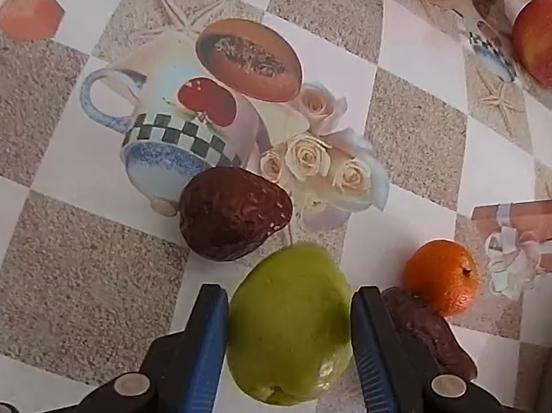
Side to side, the width of the small brown fruit at <231, 211> is about 3.7 cm.
In this image, the depth of the green fruit at <290, 309> is roughly 11.4 cm.
distance from the small brown fruit at <231, 211> to the green fruit at <290, 309> is roughly 5.0 cm
The distance between the lens and the small brown fruit at <231, 211> is 15.5 cm.
